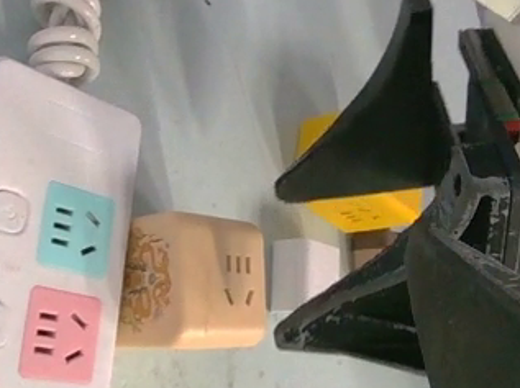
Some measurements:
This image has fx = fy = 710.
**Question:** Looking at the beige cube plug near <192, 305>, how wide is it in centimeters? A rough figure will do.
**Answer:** 6

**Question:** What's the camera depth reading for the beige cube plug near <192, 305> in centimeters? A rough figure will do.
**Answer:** 29

